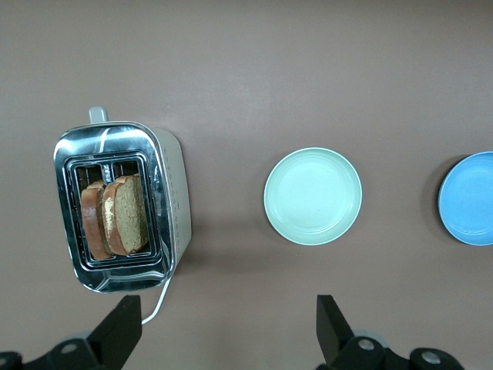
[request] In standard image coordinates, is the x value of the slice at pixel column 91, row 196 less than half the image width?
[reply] yes
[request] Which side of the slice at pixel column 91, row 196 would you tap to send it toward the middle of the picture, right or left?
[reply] left
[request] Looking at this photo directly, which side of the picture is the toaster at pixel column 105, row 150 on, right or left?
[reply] left
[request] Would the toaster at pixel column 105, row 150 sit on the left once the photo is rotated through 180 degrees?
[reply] no
